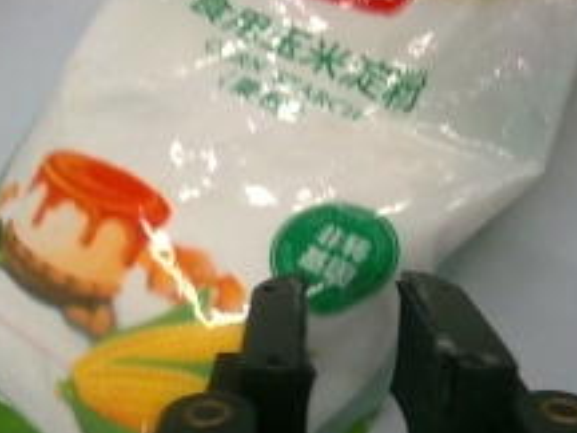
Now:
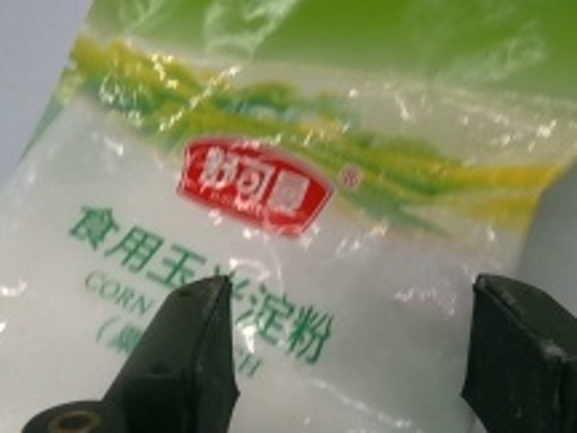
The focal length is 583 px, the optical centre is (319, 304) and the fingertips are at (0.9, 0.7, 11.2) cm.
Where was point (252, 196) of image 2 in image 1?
out of view
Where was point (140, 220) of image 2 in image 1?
[251, 3]
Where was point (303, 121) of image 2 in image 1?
out of view
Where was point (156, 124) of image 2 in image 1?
out of view
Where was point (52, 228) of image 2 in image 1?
[174, 2]
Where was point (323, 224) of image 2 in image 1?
[419, 3]
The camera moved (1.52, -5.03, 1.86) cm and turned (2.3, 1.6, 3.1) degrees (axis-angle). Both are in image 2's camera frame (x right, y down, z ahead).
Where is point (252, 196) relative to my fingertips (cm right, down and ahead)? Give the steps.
Same point in image 1: out of view, so can't triangulate
Depth ≈ 13.2 cm
Right of the camera = (x - centre x) · depth / focal length = (252 - 319) · 13.2 / 583 = -1.5 cm
Down from the camera = (y - centre y) · depth / focal length = (196 - 304) · 13.2 / 583 = -2.4 cm
From the fingertips = (right, down, depth) - fingertips = (-1.5, -2.4, 13.2) - (0.9, 0.7, 11.2) = (-2.4, -3.1, 2.0) cm
Between the fingers? no
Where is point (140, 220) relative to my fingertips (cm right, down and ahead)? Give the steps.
Same point in image 1: (251, 3)
Lens distortion: small
Without the rotation = (251, 3) rotated by (-2.3, -1.6, -3.1) degrees = (221, 35)
Parallax in y = 35 - 220 = -185 px
Pixels from centre = 35 - 304 = -269 px
Depth = (focal length · move down - pixels from centre · move ahead) / parallax = (583 · (-5.03) - (-269) · 1.86) / (-185) = (-2932.49 - (-500.34)) / (-185) = -2432.15 / (-185) = 13.1 cm
Right of the camera = (x - centre x) · depth / focal length = (140 - 319) · 13.1 / 583 = -4.0 cm
Down from the camera = (y - centre y) · depth / focal length = (220 - 304) · 13.1 / 583 = -1.9 cm
From the fingertips = (right, down, depth) - fingertips = (-4.0, -1.9, 13.1) - (0.9, 0.7, 11.2) = (-4.9, -2.6, 1.9) cm
Between the fingers? no
